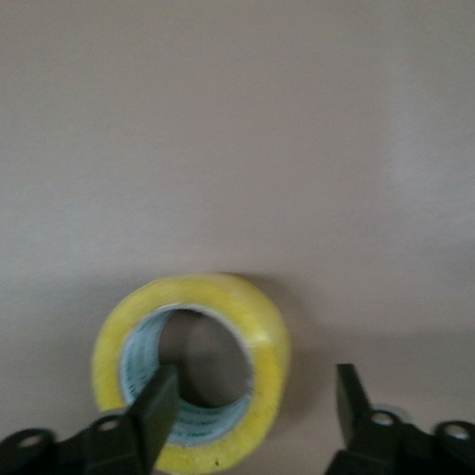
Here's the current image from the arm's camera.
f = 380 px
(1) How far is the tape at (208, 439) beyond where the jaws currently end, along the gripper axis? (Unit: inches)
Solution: 0.9
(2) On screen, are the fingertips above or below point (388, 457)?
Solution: Above.
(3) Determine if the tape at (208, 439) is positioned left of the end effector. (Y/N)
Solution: Y.
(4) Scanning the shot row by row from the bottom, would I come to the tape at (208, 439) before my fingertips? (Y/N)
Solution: Y.
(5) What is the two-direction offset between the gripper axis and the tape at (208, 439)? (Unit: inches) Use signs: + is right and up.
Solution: -1.0, -1.8
